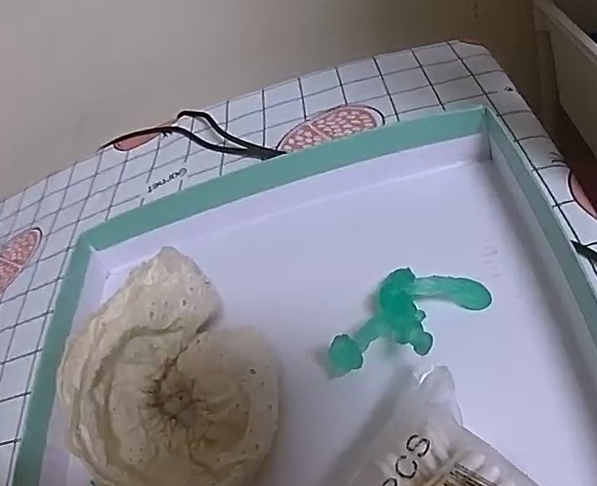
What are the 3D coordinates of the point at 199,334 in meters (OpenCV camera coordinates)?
(-0.038, 0.034, 0.202)

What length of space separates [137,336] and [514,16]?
1.399ft

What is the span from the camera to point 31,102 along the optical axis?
1.599 ft

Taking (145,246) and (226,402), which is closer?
(226,402)

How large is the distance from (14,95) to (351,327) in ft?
1.471

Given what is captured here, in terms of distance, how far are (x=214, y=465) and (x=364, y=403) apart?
59mm

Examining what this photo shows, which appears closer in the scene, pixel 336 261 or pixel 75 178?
pixel 336 261

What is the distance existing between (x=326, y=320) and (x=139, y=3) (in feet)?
1.183

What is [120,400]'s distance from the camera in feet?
0.598

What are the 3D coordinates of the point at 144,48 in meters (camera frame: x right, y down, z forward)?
(-0.143, -0.181, 0.463)

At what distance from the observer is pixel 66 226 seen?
377 millimetres

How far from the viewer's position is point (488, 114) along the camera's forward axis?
24.2cm

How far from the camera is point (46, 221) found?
1.309 feet

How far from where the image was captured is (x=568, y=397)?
6.41 inches

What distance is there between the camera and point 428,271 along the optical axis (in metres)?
0.223

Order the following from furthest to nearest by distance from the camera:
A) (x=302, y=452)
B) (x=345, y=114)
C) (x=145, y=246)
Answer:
1. (x=345, y=114)
2. (x=145, y=246)
3. (x=302, y=452)

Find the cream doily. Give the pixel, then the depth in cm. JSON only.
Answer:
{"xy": [171, 388], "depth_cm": 19.2}

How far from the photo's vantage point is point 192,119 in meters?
0.422

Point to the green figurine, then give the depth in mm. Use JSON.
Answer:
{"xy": [410, 310], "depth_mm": 190}
